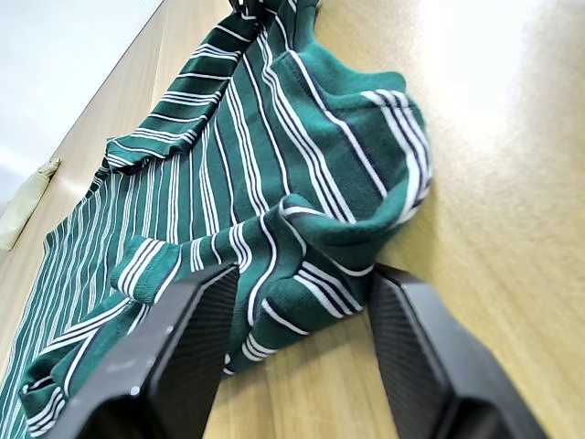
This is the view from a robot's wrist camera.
What's the camera's distance to point [306, 307] (mm)? Roughly is fine. Around 92 millimetres
What's the distance from my viewpoint to point [544, 90] (mm)? Roughly is fine. Around 87 millimetres
Please verify whether the lens is less than 1000 millimetres from point [64, 128]. (yes/no) Yes
Find the depth of point [519, 251]. Measure in mm. Roughly is fine. Around 77 millimetres
